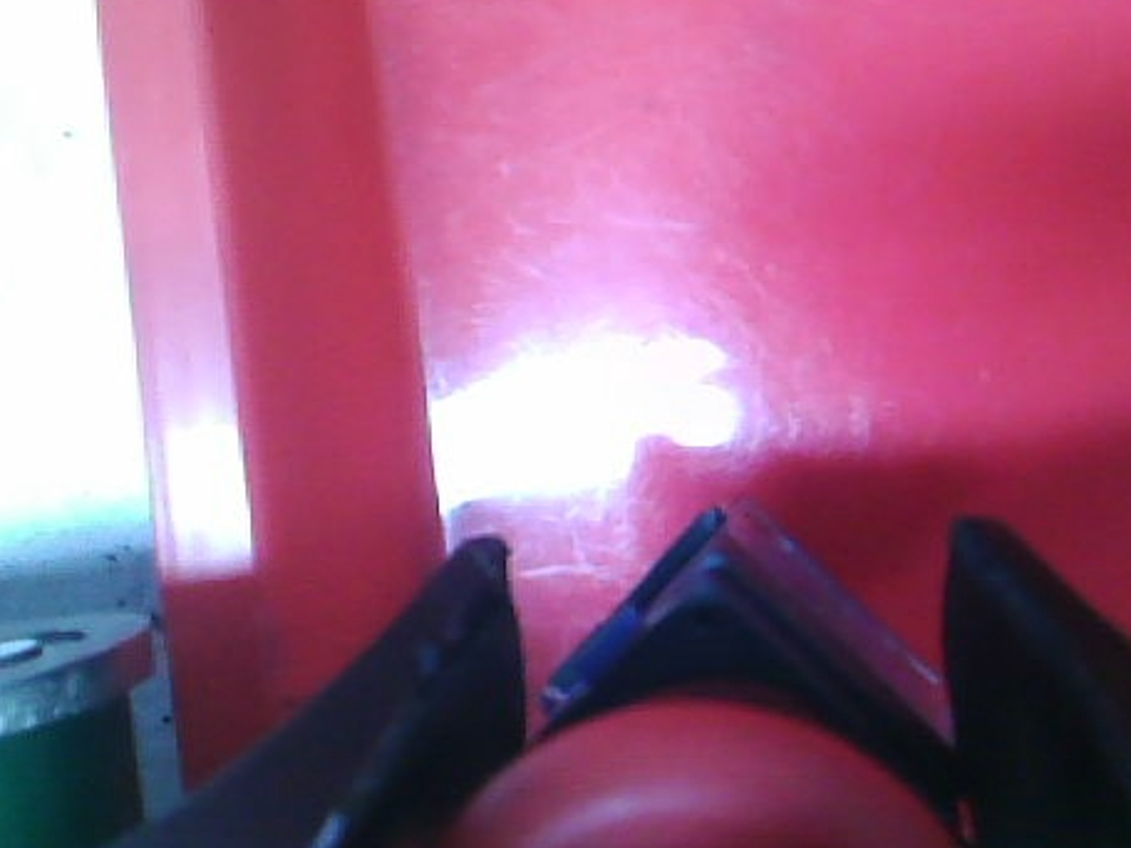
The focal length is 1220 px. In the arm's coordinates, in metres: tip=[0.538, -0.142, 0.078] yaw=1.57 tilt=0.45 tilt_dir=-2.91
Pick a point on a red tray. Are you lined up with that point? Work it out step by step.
Red tray: at (931, 102)
Going straight down, the gripper lands at: (752, 628)
Error right in the image ~ 0.021 m
Error up in the image ~ 0.061 m
Image right, in the arm's axes = (cos(yaw), sin(yaw)) = (cos(1.57), sin(1.57)) = (0.001, 1.000)
Image up, in the arm's axes = (-sin(yaw), cos(yaw)) = (-1.000, 0.001)
Move = error right * image right + error up * image up = 0.021 * (0.001, 1.000) + 0.061 * (-1.000, 0.001) = (-0.061, 0.021) m
Target = tip + move = (0.538, -0.142) + (-0.061, 0.021) = (0.477, -0.121) m
Distance to move = sqrt((-0.061)**2 + 0.021**2) = 0.065 m
Lined up (within 0.02 m)? 0.065 >= 0.02, so no
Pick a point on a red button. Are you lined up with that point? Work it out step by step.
Red button: at (693, 814)
Going straight down, the gripper lands at: (752, 628)
Error right in the image ~ -0.002 m
Error up in the image ~ -0.007 m
Image right, in the arm's axes = (cos(yaw), sin(yaw)) = (cos(1.57), sin(1.57)) = (0.001, 1.000)
Image up, in the arm's axes = (-sin(yaw), cos(yaw)) = (-1.000, 0.001)
Move = error right * image right + error up * image up = -0.002 * (0.001, 1.000) + (-0.007) * (-1.000, 0.001) = (0.007, -0.002) m
Target = tip + move = (0.538, -0.142) + (0.007, -0.002) = (0.545, -0.144) m
Distance to move = sqrt(0.007**2 + (-0.002)**2) = 0.007 m
Lined up (within 0.02 m)? 0.007 < 0.02, so yes
